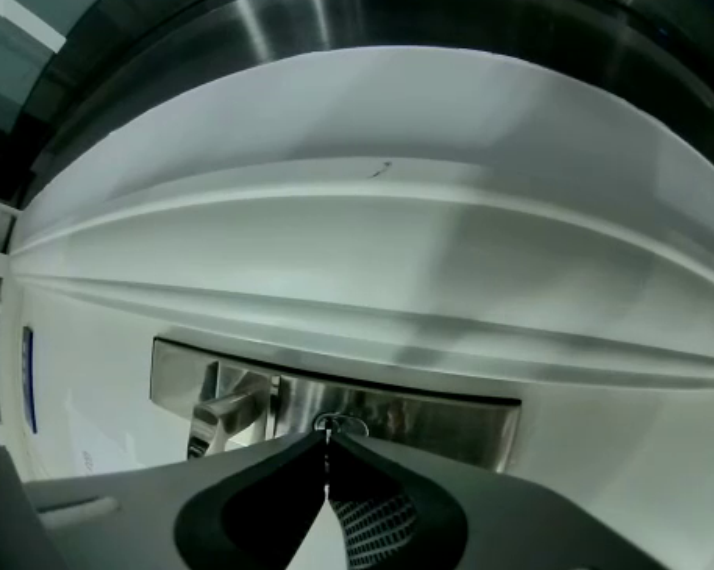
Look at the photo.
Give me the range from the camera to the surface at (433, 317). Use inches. 4.9 inches.
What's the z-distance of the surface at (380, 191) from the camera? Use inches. 4.9 inches.
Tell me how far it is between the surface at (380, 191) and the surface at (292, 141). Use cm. 9.5 centimetres.
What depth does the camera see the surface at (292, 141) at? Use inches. 6.6 inches.
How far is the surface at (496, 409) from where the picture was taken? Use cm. 13.3 centimetres.
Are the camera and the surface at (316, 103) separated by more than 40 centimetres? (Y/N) N.
